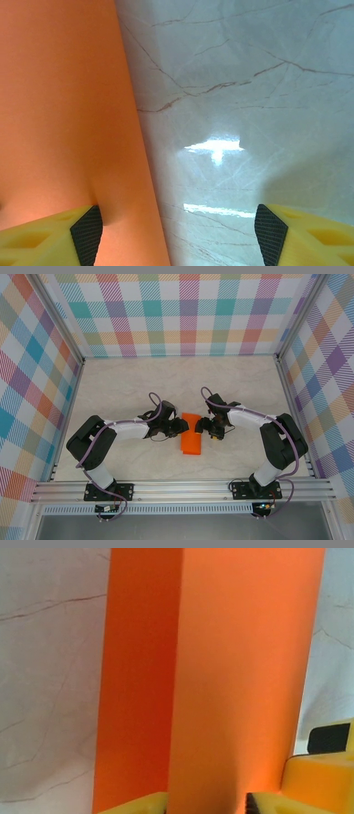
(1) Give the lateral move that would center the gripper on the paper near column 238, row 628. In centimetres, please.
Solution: Estimate: 0.7 centimetres right.
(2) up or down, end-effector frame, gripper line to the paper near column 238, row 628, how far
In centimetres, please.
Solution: Looks like 4.3 centimetres up.
